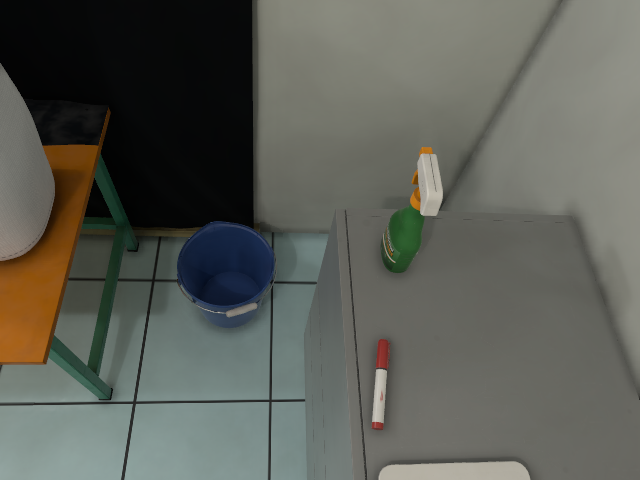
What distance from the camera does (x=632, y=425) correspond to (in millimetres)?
753

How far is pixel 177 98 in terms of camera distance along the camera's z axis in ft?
3.833

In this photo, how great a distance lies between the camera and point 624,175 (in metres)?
0.824

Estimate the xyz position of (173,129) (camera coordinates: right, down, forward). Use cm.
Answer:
(-38.3, -28.9, 124.9)

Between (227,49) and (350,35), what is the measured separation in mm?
274

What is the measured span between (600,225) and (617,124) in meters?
0.181

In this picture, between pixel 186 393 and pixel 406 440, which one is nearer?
pixel 406 440

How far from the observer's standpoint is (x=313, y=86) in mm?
1185

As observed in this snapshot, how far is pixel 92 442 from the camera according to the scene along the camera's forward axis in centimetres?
134.8

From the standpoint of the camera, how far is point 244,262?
5.273 feet

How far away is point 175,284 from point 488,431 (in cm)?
117.4

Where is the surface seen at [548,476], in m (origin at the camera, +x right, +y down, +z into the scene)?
(0.334, 0.346, 0.699)

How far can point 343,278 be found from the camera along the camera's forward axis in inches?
32.61

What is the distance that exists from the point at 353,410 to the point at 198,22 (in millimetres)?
817

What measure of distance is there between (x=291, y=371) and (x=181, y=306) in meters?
0.423

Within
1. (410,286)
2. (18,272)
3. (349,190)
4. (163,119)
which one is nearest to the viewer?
(410,286)

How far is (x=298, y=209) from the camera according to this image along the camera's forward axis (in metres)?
1.647

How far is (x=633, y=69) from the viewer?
0.810 m

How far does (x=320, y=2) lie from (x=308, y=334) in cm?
83.9

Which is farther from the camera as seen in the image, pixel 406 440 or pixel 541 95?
pixel 541 95

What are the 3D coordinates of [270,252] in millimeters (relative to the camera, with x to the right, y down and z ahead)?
(-149, 38, 1437)

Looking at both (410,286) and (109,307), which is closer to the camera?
(410,286)

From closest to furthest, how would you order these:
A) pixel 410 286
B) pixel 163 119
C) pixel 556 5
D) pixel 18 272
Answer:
pixel 410 286 → pixel 18 272 → pixel 556 5 → pixel 163 119
